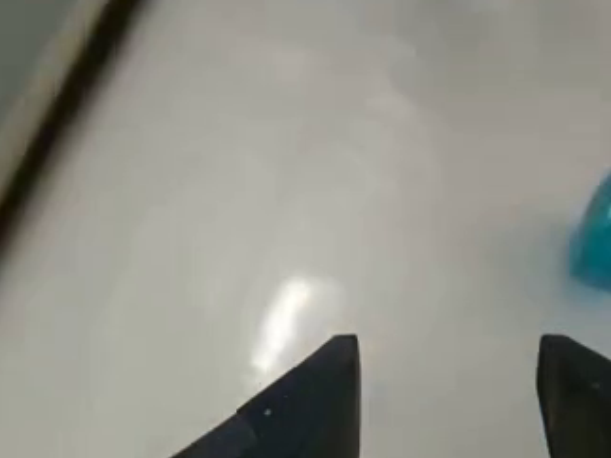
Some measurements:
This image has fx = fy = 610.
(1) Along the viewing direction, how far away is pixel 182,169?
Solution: Depth: 19.9 inches.
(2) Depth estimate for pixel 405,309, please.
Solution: About 18.0 inches from the camera.
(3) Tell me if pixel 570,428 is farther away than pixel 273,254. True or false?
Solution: False
